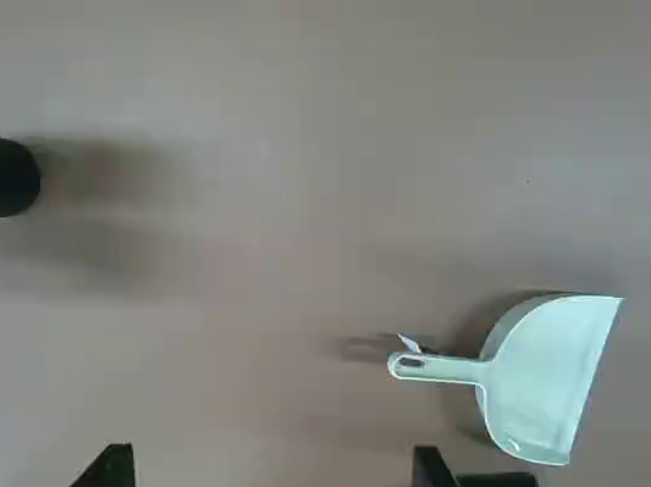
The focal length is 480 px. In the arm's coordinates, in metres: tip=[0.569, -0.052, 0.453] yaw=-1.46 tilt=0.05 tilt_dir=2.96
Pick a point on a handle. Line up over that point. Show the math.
Handle: pixel (406, 365)
Where the gripper would land: (306, 275)
Error right in the picture ≈ 0.118 m
Error up in the picture ≈ -0.099 m
Picture right, in the arm's axes = (cos(yaw), sin(yaw)) = (cos(-1.46), sin(-1.46)) = (0.111, -0.994)
Picture up, in the arm's axes = (-sin(yaw), cos(yaw)) = (0.994, 0.111)
Move = error right × picture right + error up × picture up = 0.118 × (0.111, -0.994) + (-0.099) × (0.994, 0.111) = (-0.085, -0.128) m
Goal = tip + move = (0.569, -0.052) + (-0.085, -0.128) = (0.484, -0.180) m
Distance to move = √((-0.085)² + (-0.128)²) = 0.154 m
Lined up to begin with (within 0.02 m)? 0.154 ≥ 0.02, so no
